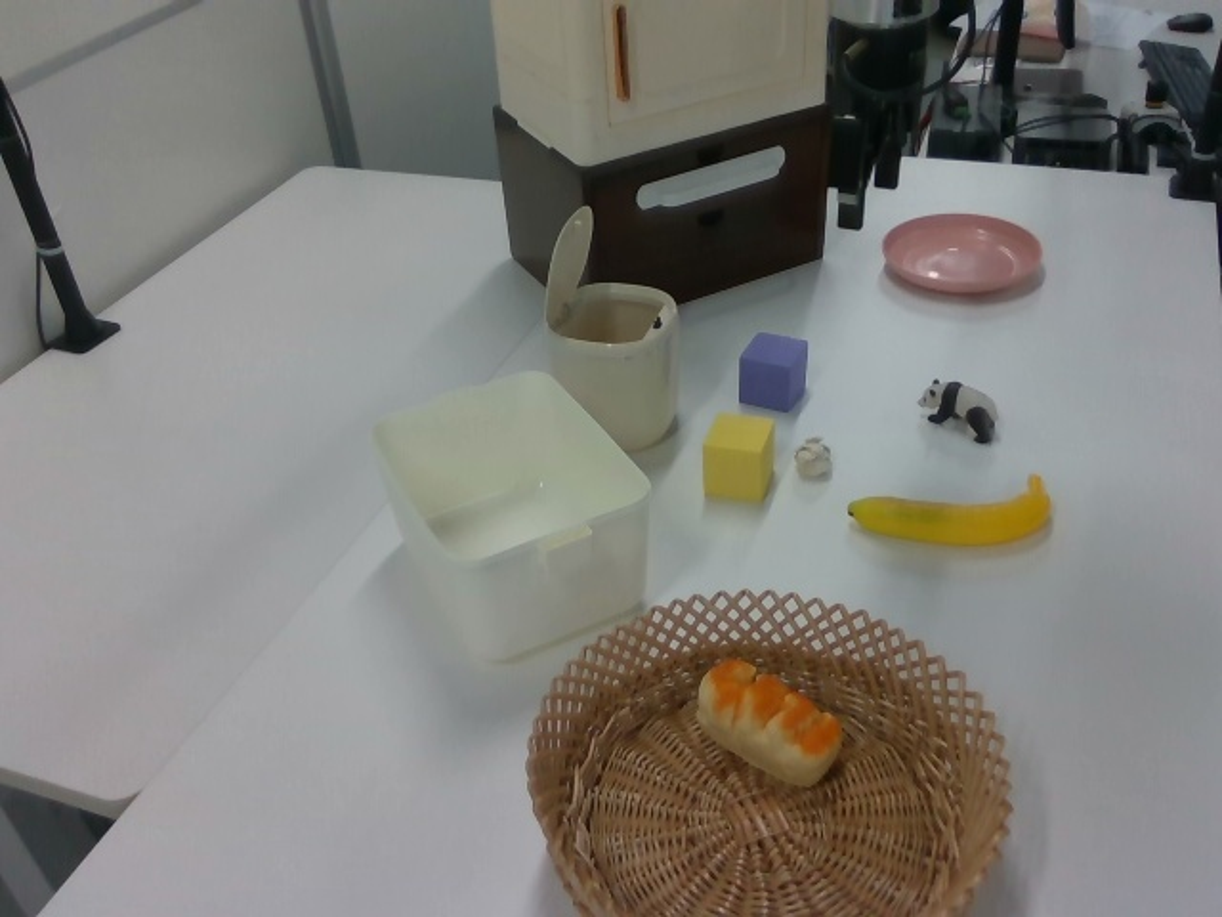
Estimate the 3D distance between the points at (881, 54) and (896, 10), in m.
0.04
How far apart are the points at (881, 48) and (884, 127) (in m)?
0.07
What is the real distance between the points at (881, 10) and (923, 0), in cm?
3.5
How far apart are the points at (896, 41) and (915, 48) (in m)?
0.02
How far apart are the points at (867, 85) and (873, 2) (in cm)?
6.6
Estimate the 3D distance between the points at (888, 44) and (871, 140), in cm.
8.1
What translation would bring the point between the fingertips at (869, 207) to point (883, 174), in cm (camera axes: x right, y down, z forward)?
1.8, -3.5, 2.4
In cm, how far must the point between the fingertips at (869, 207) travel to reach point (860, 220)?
5.1
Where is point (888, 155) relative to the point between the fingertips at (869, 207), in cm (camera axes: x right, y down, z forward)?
2.0, -4.9, 1.1
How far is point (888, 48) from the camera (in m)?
0.92
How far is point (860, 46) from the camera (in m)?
0.93
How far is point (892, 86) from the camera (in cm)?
94.0
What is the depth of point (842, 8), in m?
0.91
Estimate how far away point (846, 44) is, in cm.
93.4
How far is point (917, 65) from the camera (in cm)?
94.2
